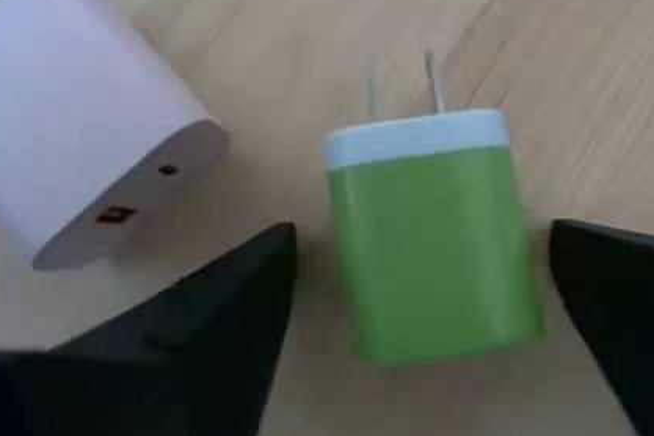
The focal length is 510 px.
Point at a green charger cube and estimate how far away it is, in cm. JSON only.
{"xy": [427, 214], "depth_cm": 8.2}
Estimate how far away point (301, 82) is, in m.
0.12
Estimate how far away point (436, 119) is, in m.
0.08
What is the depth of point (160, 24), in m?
0.12
